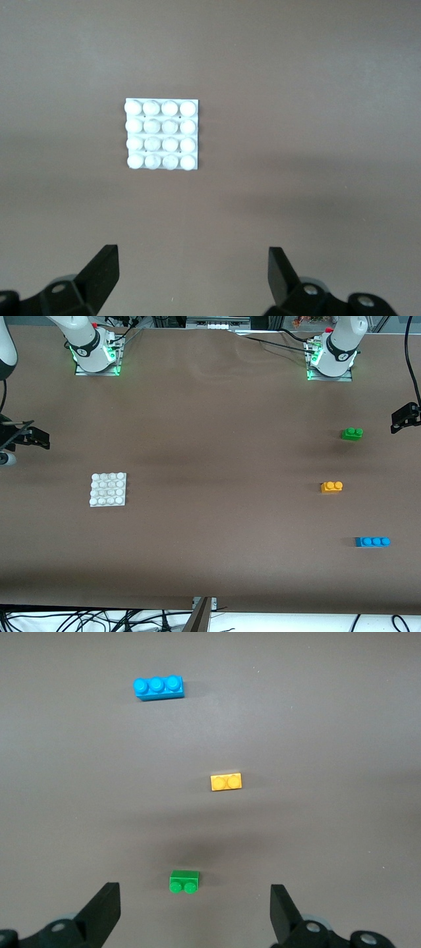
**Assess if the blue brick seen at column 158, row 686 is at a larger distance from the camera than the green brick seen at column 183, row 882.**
no

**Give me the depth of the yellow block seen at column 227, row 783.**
I'd estimate 20.8 inches.

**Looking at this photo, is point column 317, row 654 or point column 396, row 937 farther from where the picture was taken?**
It's point column 396, row 937.

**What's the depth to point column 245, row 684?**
I'd estimate 21.1 inches.

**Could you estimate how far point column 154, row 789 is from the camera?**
It's 22.4 inches away.

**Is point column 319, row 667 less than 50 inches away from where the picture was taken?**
yes

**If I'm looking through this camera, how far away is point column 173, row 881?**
I'd estimate 22.0 inches.

